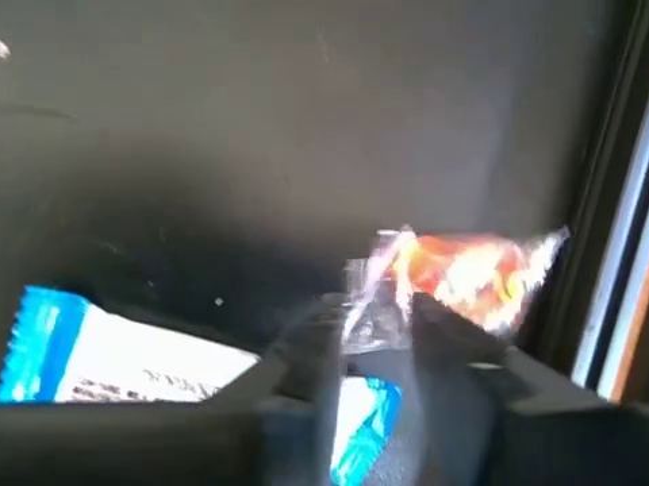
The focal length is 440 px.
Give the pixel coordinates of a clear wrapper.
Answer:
[477, 274]

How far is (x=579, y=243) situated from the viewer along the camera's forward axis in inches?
5.58

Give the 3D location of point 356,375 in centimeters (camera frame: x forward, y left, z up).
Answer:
(12.0, -0.9, -3.6)

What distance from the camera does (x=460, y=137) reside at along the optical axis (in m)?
0.13

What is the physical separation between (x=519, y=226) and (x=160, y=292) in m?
0.11

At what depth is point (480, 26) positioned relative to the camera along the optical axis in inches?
5.09

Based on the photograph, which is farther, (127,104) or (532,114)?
(532,114)

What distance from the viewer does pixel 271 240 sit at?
117mm

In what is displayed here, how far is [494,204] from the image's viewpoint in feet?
0.45

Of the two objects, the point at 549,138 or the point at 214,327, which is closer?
the point at 214,327

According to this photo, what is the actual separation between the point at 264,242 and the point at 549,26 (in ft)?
0.37

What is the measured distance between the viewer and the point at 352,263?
124 millimetres

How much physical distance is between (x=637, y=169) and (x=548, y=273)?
4.4cm

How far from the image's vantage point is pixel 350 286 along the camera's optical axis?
12.4 cm

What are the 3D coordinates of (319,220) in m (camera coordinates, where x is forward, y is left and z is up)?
(0.121, 0.001, 0.006)

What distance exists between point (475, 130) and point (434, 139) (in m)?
0.01

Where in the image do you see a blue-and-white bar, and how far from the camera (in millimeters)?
(126, 367), 101 millimeters

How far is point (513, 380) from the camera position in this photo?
0.06m
